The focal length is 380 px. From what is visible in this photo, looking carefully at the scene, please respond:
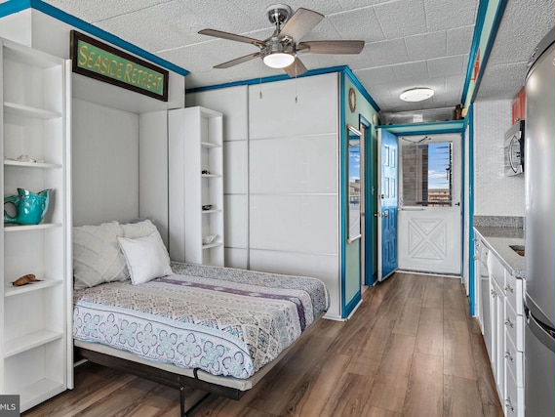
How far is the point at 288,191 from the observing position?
13.5 ft

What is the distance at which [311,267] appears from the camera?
4046mm

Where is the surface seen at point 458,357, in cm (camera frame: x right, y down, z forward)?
(141, 117, 306)

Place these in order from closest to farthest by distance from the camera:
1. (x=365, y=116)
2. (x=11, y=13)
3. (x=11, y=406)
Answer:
(x=11, y=406) < (x=11, y=13) < (x=365, y=116)

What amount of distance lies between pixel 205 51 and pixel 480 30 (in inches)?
87.0

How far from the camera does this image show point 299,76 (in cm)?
399

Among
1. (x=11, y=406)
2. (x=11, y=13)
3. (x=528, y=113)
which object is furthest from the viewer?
(x=11, y=13)

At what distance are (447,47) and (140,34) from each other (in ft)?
8.43

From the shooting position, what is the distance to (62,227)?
2.40 metres

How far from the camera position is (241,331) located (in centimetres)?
203

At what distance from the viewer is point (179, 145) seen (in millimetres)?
3845

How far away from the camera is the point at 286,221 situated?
163 inches

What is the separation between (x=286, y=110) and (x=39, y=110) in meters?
2.41

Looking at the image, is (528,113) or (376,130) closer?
(528,113)

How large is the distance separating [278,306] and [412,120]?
4.24 m

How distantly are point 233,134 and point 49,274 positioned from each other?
8.11ft

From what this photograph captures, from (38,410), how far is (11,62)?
210 cm

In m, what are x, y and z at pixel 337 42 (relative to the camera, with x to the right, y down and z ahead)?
(0.40, -1.09, 2.55)

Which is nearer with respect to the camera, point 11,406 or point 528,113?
point 528,113

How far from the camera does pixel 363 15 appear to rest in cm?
276

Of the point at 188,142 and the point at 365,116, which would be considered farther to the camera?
the point at 365,116

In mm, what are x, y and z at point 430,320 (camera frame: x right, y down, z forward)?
(1538, 1129, 3929)

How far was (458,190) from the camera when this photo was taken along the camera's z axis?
590 cm
